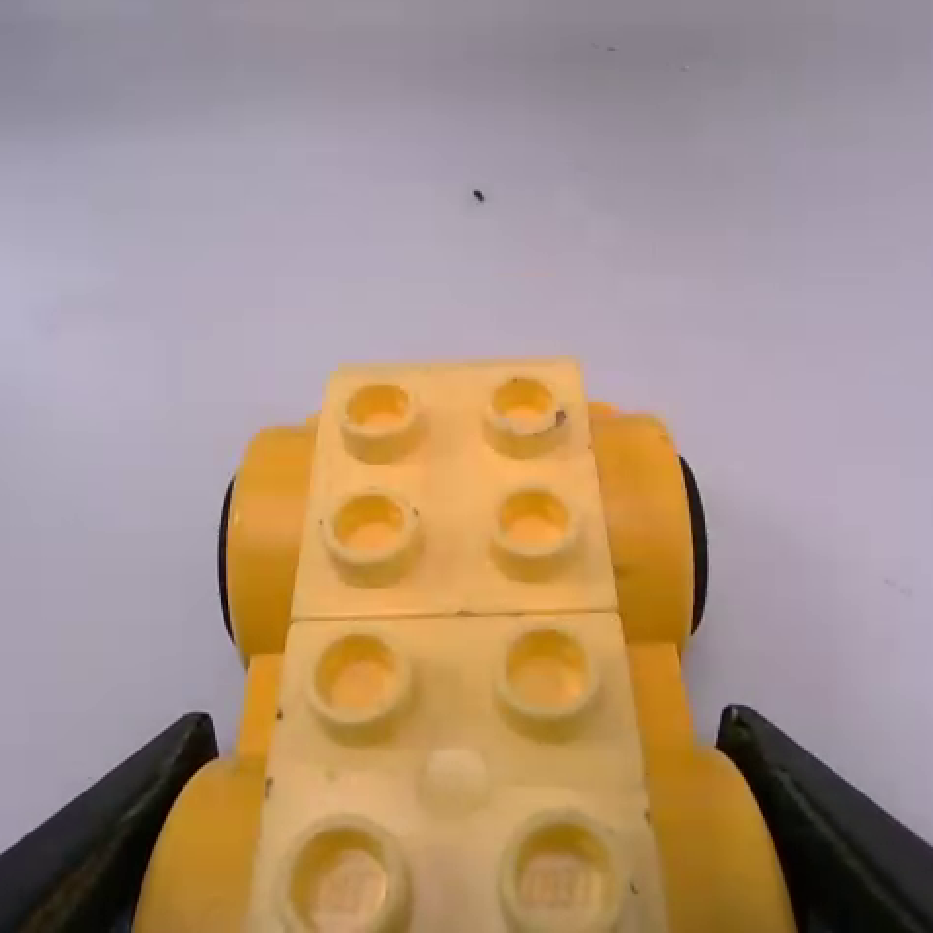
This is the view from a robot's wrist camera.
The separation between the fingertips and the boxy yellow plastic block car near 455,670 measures 32 millimetres.
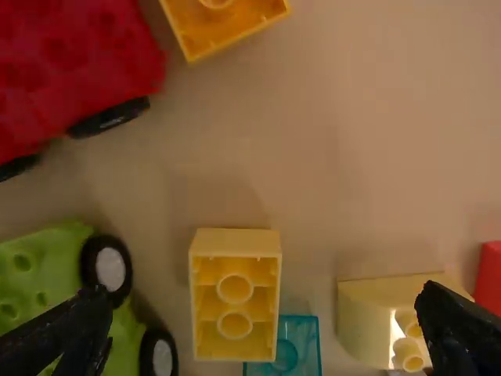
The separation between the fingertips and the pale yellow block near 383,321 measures 61 millimetres.
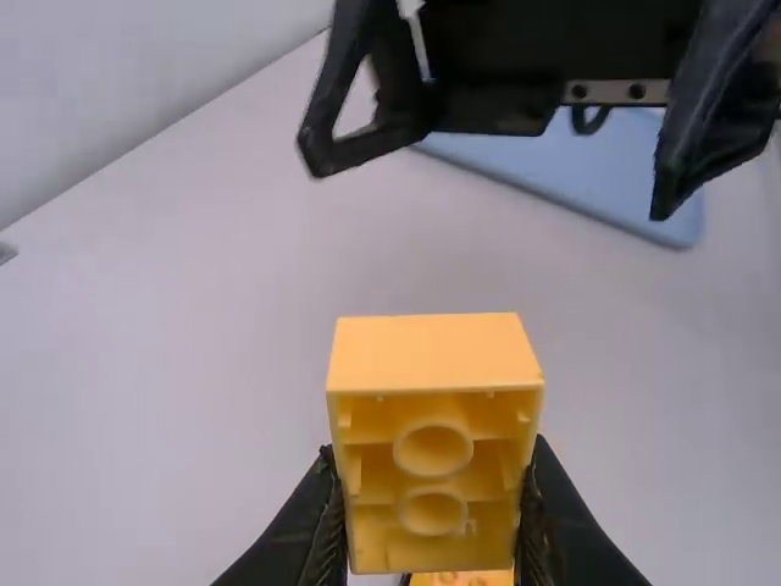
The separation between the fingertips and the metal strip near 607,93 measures 151 millimetres.
